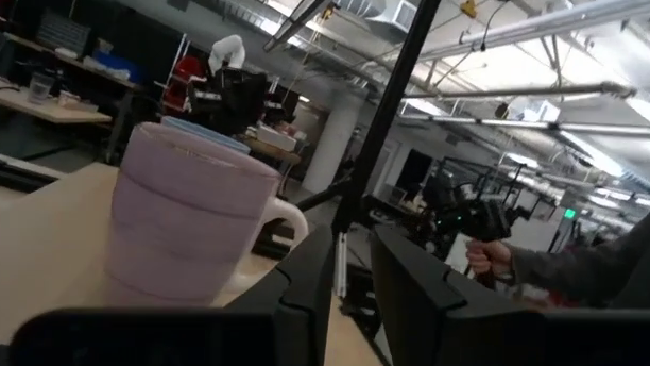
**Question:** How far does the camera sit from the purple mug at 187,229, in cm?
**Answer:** 18.2cm

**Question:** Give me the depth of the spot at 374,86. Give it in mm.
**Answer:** 4651mm

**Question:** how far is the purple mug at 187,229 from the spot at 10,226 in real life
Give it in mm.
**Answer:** 165mm

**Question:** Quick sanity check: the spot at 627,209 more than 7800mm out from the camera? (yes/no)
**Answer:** No

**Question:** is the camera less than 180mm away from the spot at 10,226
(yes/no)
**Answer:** No

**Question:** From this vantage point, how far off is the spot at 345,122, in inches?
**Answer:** 186.0in

